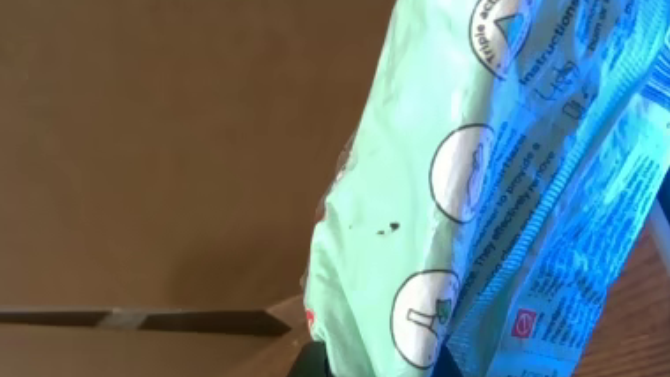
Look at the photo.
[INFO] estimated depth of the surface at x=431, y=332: 75mm
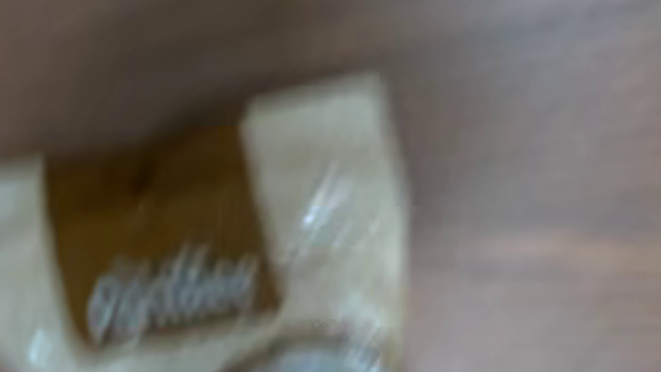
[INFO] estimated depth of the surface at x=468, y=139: 276mm
